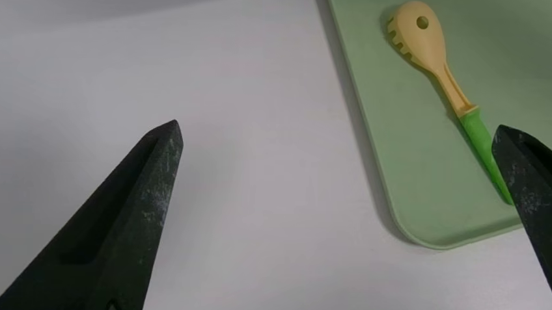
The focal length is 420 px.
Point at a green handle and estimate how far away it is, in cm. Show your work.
Pixel: (470, 121)
Opposite edges: (468, 112), (510, 203)
Span in the image = sqrt((510 - 468)**2 + (203 - 112)**2) = 100 px
True span ~ 7.4 cm
Distance = focal length * true span / span in the image = 420 * 7.4 / 100 = 31.1 cm
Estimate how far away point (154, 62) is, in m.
0.306
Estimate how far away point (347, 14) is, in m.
0.329
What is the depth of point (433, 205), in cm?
30.3
